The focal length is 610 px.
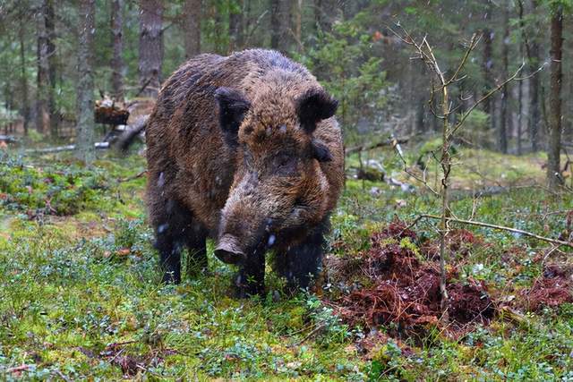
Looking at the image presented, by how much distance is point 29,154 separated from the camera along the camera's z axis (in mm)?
15250

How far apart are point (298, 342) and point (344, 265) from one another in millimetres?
1720

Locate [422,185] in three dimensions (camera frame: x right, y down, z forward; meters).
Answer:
(3.06, -0.12, 13.72)

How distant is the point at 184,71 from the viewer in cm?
717

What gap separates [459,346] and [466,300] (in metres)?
0.80

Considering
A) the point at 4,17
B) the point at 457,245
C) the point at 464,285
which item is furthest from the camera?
the point at 4,17

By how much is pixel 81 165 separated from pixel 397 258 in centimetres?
871

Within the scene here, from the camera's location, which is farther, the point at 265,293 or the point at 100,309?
the point at 265,293

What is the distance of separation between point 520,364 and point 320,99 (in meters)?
2.63

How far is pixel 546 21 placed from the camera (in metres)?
11.3

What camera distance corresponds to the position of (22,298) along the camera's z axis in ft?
15.6

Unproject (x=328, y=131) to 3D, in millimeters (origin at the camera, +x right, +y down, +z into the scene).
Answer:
(410, -591, 5992)

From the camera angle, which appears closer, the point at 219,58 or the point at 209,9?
the point at 219,58

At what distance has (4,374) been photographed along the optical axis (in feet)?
10.7

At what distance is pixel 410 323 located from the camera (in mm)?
4938

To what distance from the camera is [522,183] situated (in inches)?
578

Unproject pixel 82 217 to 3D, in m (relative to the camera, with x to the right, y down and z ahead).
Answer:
(-3.18, 0.42, 9.52)

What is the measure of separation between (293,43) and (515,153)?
1491cm

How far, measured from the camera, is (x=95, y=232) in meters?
8.84

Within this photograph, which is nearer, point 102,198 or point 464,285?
point 464,285

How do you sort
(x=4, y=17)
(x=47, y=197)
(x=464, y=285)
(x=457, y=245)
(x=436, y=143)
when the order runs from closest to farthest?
(x=464, y=285) < (x=457, y=245) < (x=47, y=197) < (x=4, y=17) < (x=436, y=143)

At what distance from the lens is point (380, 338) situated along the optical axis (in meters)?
4.68

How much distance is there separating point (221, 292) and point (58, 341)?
1.93 metres
